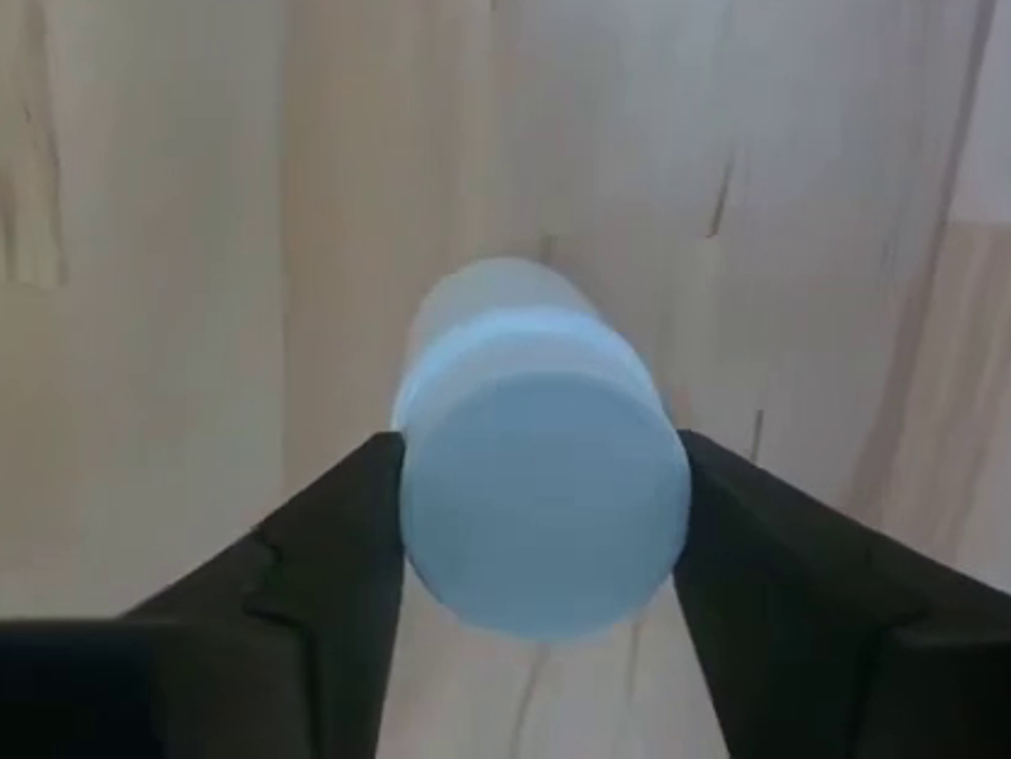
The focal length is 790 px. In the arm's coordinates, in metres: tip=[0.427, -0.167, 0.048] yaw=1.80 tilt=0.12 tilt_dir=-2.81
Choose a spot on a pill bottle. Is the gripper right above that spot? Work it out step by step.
Pill bottle: pixel (544, 481)
Spot straight below the gripper: (539, 463)
Gap right in the picture ~ 0.000 m
Gap up in the picture ~ 0.004 m
Picture right, in the arm's axes = (cos(yaw), sin(yaw)) = (cos(1.80), sin(1.80)) = (-0.227, 0.974)
Picture up, in the arm's axes = (-sin(yaw), cos(yaw)) = (-0.974, -0.227)
Move = gap right * picture right + gap up * picture up = 0.000 * (-0.227, 0.974) + 0.004 * (-0.974, -0.227) = (-0.004, -0.001) m
Goal = tip + move = (0.427, -0.167) + (-0.004, -0.001) = (0.423, -0.168) m
Distance to move = sqrt((-0.004)**2 + (-0.001)**2) = 0.004 m
Lined up (within 0.02 m)? 0.004 < 0.02, so yes
